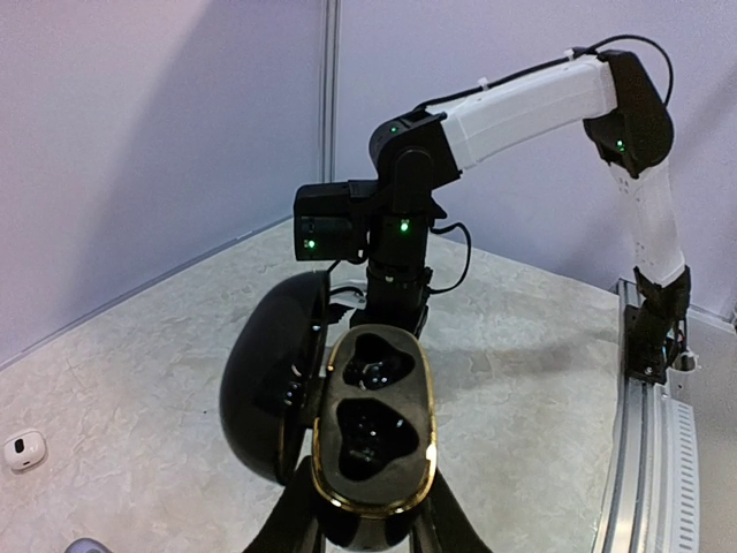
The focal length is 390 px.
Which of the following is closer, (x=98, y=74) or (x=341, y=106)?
(x=98, y=74)

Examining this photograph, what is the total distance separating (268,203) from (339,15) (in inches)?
18.90

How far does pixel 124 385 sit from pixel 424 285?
0.375 m

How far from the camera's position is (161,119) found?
1.816ft

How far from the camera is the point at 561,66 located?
300 millimetres

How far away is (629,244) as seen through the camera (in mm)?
660

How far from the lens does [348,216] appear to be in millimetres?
342

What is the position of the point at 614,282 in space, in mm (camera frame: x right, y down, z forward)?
(519, 25, 706)

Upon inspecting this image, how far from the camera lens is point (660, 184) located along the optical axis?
341 millimetres

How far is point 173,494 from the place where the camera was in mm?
295

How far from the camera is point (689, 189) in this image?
1.814ft

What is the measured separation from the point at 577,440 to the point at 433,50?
745 mm

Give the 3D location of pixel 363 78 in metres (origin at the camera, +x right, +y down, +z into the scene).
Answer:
(-0.005, -0.444, 0.836)

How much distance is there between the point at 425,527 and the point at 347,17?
0.965m

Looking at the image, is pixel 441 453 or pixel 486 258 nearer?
pixel 441 453

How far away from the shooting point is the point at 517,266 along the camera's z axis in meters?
0.719

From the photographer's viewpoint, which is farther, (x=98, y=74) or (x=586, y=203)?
(x=586, y=203)

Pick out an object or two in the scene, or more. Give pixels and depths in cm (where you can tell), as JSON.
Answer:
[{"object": "case", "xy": [374, 462], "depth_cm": 6.3}, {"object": "white earbud", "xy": [23, 447]}]
